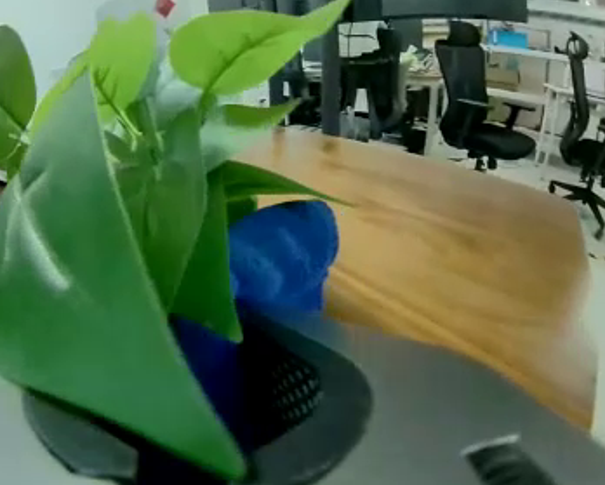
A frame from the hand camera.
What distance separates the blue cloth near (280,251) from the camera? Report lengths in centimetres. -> 11.5 cm
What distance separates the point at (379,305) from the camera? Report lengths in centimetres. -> 20.8 cm
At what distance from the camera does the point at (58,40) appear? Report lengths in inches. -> 36.7 in
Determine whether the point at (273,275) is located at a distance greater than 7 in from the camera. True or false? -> False
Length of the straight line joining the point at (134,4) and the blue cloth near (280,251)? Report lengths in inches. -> 75.3 in
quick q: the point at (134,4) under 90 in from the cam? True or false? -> True
